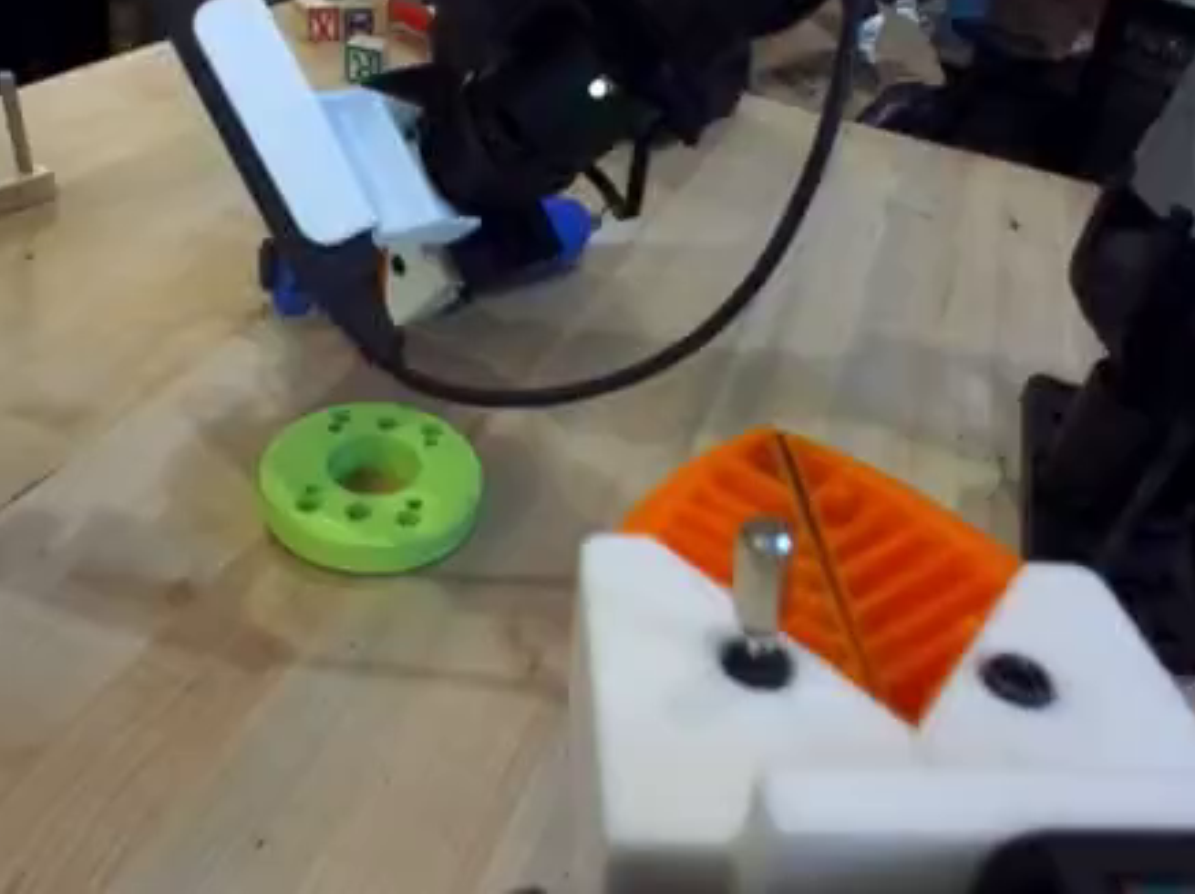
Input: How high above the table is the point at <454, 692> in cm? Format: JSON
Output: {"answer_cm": 0.0}
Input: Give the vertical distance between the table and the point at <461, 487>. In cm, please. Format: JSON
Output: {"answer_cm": 2.0}
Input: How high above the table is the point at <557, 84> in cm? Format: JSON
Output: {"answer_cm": 16.4}
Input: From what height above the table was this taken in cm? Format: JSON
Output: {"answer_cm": 28.1}
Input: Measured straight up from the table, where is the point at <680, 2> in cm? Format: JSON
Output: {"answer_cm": 19.8}
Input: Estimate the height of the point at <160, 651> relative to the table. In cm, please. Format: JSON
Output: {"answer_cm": 0.0}
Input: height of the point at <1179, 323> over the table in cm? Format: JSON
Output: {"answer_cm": 12.0}
